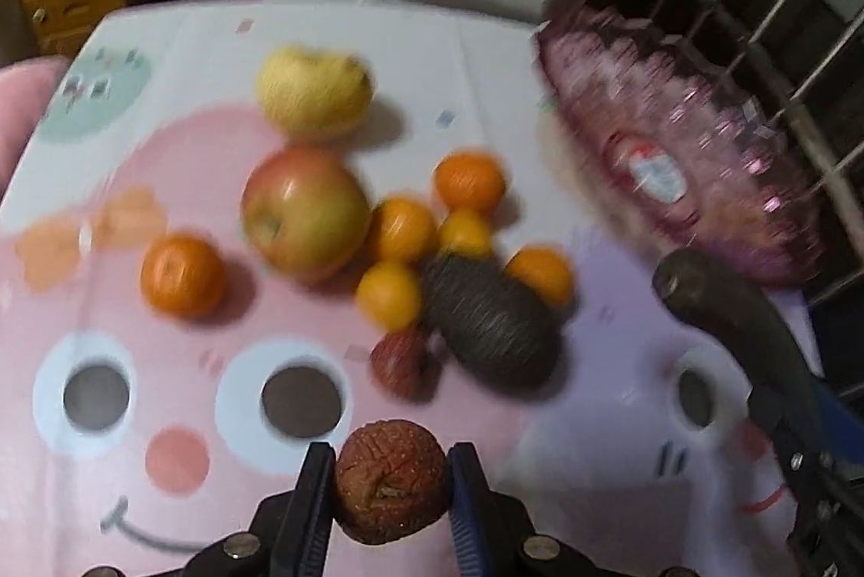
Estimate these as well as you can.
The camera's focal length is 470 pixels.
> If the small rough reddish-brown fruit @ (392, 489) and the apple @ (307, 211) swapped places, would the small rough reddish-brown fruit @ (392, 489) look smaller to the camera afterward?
Yes
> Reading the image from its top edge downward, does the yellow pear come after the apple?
No
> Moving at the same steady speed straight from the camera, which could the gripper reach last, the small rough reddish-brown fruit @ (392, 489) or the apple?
The apple
